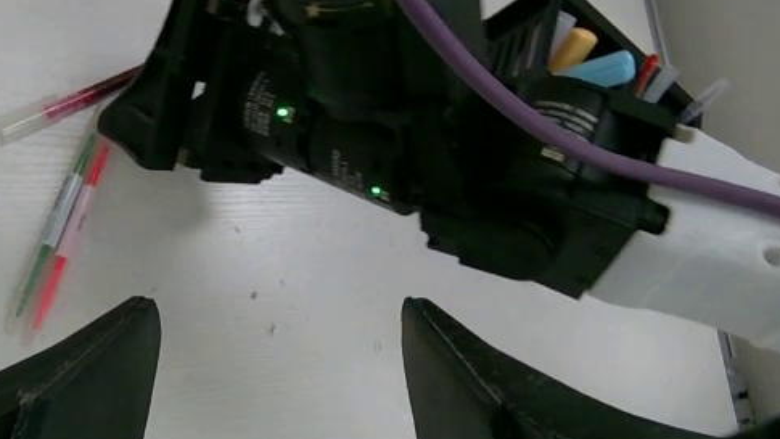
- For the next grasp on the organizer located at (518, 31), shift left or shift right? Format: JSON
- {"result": "right"}
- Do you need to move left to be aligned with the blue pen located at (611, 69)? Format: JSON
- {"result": false}
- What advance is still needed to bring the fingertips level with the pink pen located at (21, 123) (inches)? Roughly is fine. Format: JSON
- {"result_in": 8}
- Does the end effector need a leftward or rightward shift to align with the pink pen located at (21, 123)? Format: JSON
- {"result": "left"}
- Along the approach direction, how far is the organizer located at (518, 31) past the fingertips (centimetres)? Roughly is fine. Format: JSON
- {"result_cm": 35}
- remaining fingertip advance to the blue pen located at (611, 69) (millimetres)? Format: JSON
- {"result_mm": 307}
